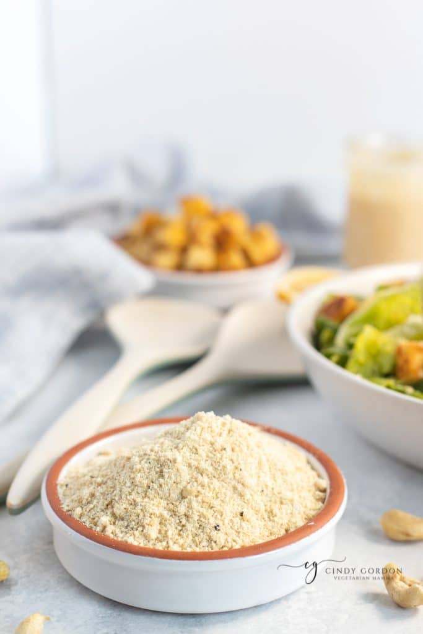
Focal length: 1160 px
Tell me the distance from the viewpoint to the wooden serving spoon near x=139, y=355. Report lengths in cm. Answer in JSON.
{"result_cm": 65}
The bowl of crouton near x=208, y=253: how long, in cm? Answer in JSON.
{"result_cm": 12}
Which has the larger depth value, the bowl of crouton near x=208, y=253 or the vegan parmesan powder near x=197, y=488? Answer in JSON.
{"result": "bowl of crouton"}
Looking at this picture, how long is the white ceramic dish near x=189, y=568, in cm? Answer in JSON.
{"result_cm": 10}
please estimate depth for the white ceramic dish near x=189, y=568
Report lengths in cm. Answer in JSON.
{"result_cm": 42}
